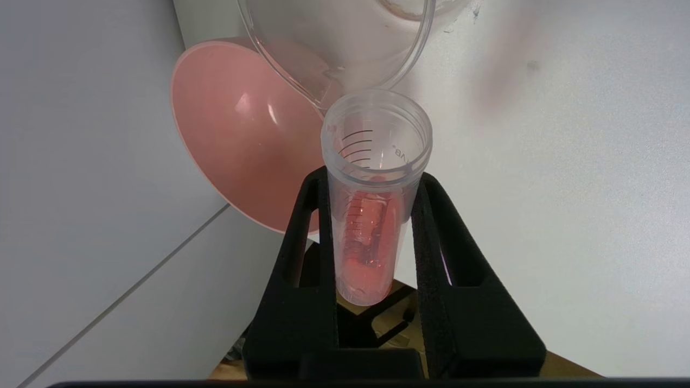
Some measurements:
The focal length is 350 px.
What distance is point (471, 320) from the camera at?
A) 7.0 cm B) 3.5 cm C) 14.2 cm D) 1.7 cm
A
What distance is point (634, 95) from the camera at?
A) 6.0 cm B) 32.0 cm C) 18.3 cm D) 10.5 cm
C
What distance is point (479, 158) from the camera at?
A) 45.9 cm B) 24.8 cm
B
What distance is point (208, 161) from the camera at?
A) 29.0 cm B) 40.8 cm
A
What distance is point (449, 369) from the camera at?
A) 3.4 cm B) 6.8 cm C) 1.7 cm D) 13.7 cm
B
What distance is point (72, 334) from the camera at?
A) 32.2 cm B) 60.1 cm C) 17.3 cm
A
